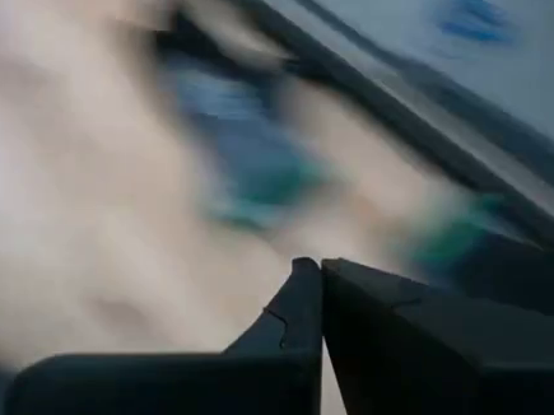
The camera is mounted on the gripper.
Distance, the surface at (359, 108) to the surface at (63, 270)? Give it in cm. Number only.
23.5
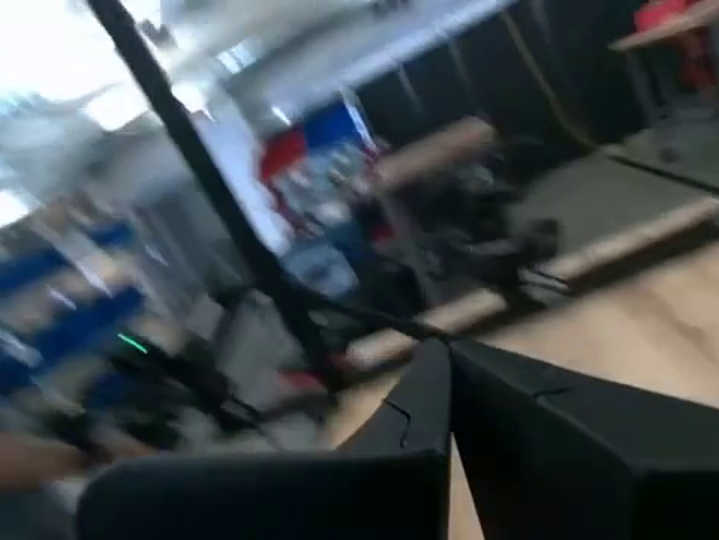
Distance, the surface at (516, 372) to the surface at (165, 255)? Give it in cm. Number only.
393.7
